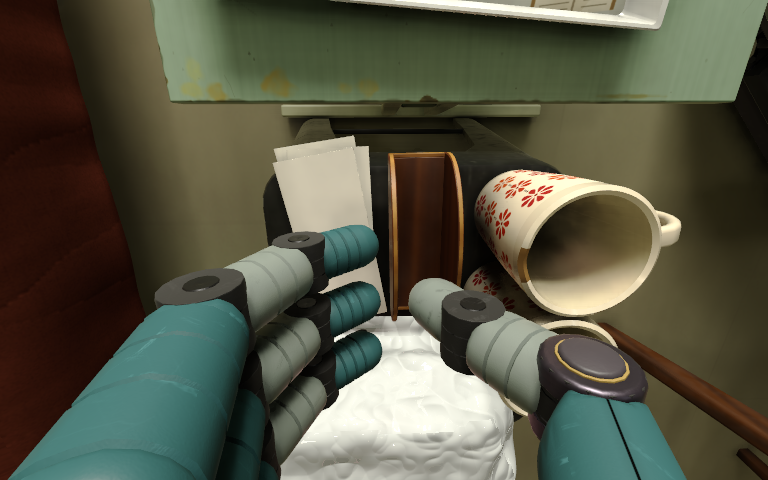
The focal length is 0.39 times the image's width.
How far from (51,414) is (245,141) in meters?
0.566

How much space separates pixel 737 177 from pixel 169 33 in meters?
1.159

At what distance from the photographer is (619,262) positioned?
0.633ft

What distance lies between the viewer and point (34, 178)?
1.423 ft

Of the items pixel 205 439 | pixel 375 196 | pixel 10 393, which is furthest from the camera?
pixel 10 393

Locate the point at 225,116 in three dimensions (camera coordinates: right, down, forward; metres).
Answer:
(-0.349, -0.272, 0.703)

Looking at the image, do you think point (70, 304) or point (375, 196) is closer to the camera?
point (375, 196)

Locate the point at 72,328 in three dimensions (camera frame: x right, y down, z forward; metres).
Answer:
(-0.473, 0.135, 0.485)

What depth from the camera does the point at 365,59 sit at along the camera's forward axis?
26.7 cm

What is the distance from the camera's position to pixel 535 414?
12.7cm

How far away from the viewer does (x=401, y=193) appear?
0.256 meters

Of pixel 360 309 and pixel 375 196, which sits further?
pixel 375 196

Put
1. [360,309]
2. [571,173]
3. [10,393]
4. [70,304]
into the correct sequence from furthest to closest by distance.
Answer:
1. [571,173]
2. [70,304]
3. [10,393]
4. [360,309]

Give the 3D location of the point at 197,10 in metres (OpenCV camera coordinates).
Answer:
(-0.148, -0.182, 0.253)

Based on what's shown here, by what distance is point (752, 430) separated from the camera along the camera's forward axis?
0.593 m

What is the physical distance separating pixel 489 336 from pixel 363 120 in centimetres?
65.7

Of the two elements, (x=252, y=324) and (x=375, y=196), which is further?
(x=375, y=196)

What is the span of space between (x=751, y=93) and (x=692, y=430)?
1057 mm

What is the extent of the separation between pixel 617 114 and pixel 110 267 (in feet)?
3.497

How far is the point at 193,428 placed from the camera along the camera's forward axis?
6.4 cm

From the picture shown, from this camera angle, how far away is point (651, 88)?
0.281m

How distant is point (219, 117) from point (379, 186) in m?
0.612

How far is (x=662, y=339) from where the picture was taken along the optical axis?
3.063 feet
